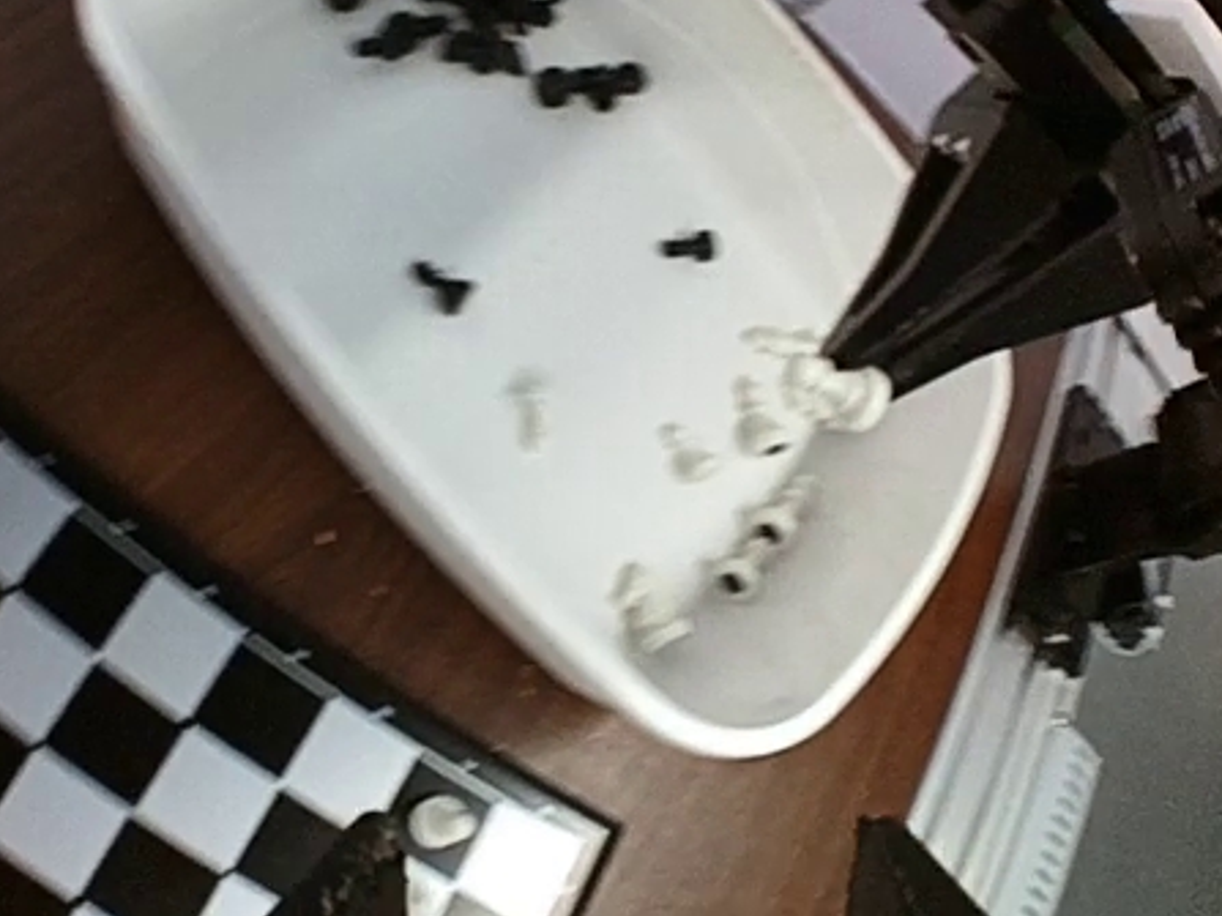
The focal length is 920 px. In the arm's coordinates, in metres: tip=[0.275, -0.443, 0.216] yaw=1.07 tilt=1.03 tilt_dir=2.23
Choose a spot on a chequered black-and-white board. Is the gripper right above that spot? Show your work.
Chequered black-and-white board: at (28, 766)
Where the gripper would land: (267, 815)
Offset right in the image ≈ -0.071 m
Offset up in the image ≈ 0.002 m
Image right, in the arm's axes = (cos(yaw), sin(yaw)) = (cos(1.07), sin(1.07)) = (0.480, 0.877)
Image up, in the arm's axes = (-sin(yaw), cos(yaw)) = (-0.877, 0.480)
Move = offset right × image right + offset up × image up = -0.071 × (0.480, 0.877) + 0.002 × (-0.877, 0.480) = (-0.036, -0.061) m
New position = tip + move = (0.275, -0.443) + (-0.036, -0.061) = (0.239, -0.504) m
Distance to move = √((-0.036)² + (-0.061)²) = 0.071 m
Lined up (within 0.02 m)? 0.071 ≥ 0.02, so no
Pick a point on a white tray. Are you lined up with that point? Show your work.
White tray: at (313, 168)
Where the gripper would land: (267, 815)
Offset right in the image ≈ -0.019 m, after correcting for the viewing angle (in raw pixels, the point is right of the landing spot)
Offset up in the image ≈ 0.229 m
Image right, in the arm's axes = (cos(yaw), sin(yaw)) = (cos(1.07), sin(1.07)) = (0.480, 0.877)
Image up, in the arm's axes = (-sin(yaw), cos(yaw)) = (-0.877, 0.480)
Move = offset right × image right + offset up × image up = -0.019 × (0.480, 0.877) + 0.229 × (-0.877, 0.480) = (-0.210, 0.093) m
New position = tip + move = (0.275, -0.443) + (-0.210, 0.093) = (0.065, -0.350) m
Distance to move = √((-0.210)² + 0.093²) = 0.230 m
Lined up (within 0.02 m)? 0.230 ≥ 0.02, so no
